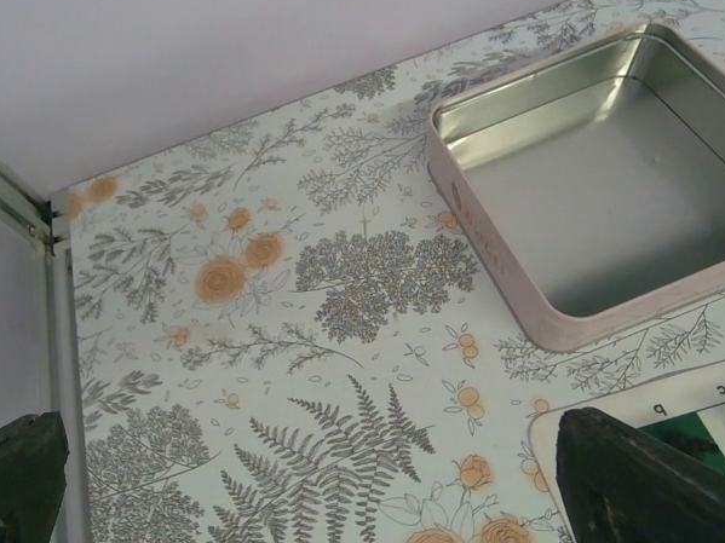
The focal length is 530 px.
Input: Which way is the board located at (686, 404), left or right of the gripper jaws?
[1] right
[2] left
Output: 1
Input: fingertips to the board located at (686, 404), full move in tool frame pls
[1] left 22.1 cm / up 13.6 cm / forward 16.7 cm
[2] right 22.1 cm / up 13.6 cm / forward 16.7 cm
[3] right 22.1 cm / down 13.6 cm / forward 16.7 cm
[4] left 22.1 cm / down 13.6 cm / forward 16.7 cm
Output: 3
